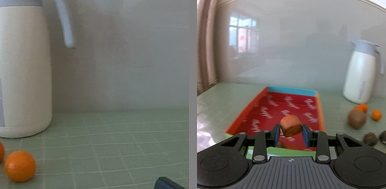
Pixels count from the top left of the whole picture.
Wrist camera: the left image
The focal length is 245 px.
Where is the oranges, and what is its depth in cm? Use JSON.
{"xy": [20, 166], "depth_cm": 28.3}
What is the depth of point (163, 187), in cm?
11.9
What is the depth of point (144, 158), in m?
0.351
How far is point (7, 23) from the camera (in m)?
0.336
